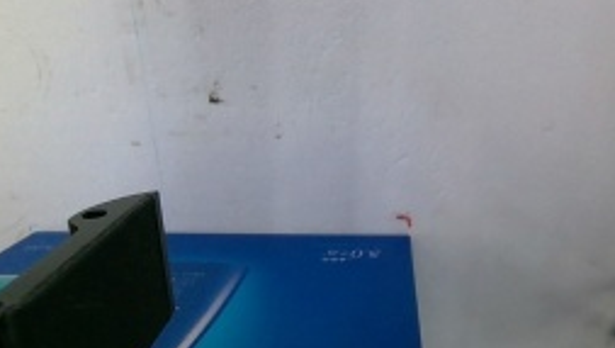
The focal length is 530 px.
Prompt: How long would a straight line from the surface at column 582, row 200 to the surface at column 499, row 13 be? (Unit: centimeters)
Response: approximately 12.7 cm

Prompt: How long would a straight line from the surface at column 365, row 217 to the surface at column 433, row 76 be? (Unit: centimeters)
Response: approximately 9.7 cm

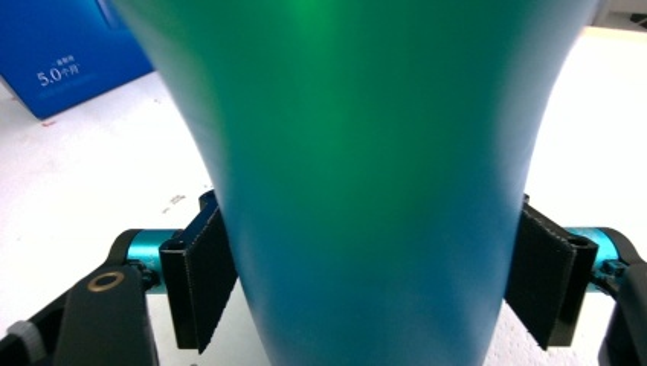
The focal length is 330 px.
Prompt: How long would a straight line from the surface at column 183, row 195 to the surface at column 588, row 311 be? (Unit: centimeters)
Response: approximately 20.8 cm

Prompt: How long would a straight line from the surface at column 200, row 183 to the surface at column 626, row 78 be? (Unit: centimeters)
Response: approximately 31.7 cm

